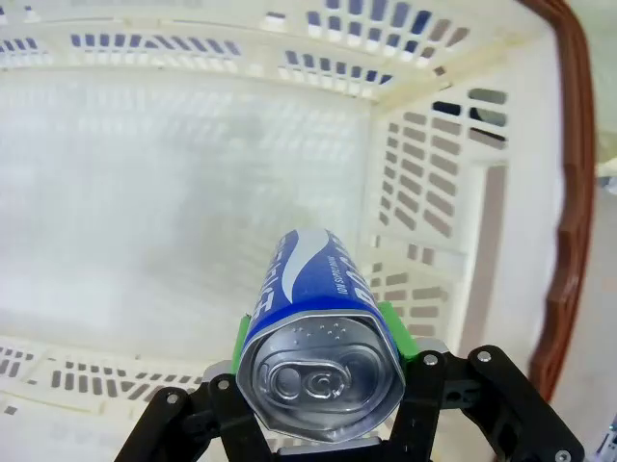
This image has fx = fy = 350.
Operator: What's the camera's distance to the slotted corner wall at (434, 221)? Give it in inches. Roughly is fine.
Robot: 8 inches
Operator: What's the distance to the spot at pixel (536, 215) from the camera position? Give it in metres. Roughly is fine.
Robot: 0.12 metres
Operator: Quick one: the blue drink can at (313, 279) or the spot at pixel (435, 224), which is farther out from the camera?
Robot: the spot at pixel (435, 224)
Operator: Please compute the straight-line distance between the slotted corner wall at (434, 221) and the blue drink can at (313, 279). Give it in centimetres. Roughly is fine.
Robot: 11 centimetres
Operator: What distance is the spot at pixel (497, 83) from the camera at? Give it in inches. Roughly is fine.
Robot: 6 inches
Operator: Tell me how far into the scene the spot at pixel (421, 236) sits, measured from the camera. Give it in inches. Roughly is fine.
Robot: 8 inches
